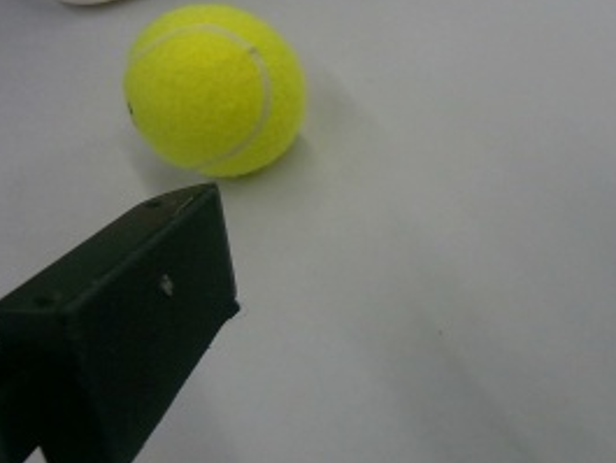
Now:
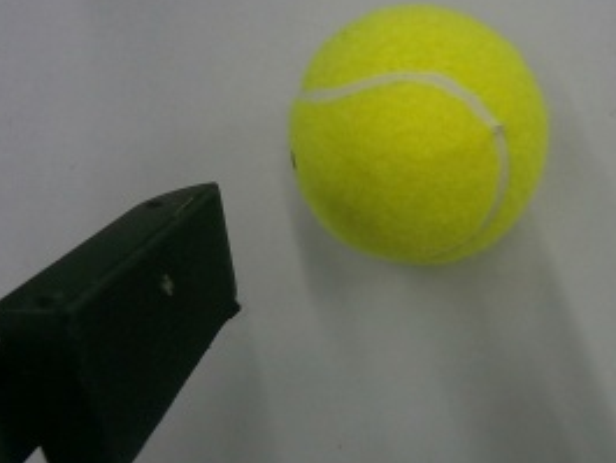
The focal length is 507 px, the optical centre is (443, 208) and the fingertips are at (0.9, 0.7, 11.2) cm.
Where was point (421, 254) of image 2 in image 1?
[228, 144]
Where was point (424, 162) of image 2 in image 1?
[208, 69]
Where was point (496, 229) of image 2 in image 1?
[277, 123]
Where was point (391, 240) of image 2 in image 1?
[202, 132]
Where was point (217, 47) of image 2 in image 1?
[68, 99]
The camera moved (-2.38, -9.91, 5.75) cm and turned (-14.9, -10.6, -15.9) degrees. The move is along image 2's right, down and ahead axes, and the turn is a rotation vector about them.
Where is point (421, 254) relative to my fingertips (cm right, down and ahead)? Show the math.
In image 1: (228, 144)
Lens distortion: small
Without the rotation = (228, 144) rotated by (14.9, 10.6, 15.9) degrees = (363, -35)
Shift in y = -35 - 254 = -289 px
Pixels from centre = -35 - 208 = -243 px
Depth = (focal length × move down - pixels from centre × move ahead) / shift = (507 × (-9.91) - (-243) × 5.75) / (-289) = (-5024.37 - (-1397.25)) / (-289) = -3627.12 / (-289) = 12.6 cm
Right of the camera = (x - centre x) × depth / focal length = (421 - 443) × 12.6 / 507 = -0.5 cm
Down from the camera = (y - centre y) × depth / focal length = (254 - 208) × 12.6 / 507 = 1.1 cm
Offset = (right, down, depth) - fingertips = (-0.5, 1.1, 12.6) - (0.9, 0.7, 11.2) = (-1.4, 0.4, 1.4) cm
Between the fingers? maybe
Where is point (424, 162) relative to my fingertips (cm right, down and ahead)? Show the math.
In image 1: (208, 69)
Lens distortion: small
Without the rotation = (208, 69) rotated by (14.9, 10.6, 15.9) degrees = (359, -125)
Shift in y = -125 - 162 = -287 px
Pixels from centre = -125 - 208 = -333 px
Depth = (focal length × move down - pixels from centre × move ahead) / shift = (507 × (-9.91) - (-333) × 5.75) / (-287) = (-5024.37 - (-1914.75)) / (-287) = -3109.62 / (-287) = 10.8 cm
Right of the camera = (x - centre x) × depth / focal length = (424 - 443) × 10.8 / 507 = -0.4 cm
Down from the camera = (y - centre y) × depth / focal length = (162 - 208) × 10.8 / 507 = -1.0 cm
Offset = (right, down, depth) - fingertips = (-0.4, -1.0, 10.8) - (0.9, 0.7, 11.2) = (-1.3, -1.7, -0.4) cm
Between the fingers? maybe
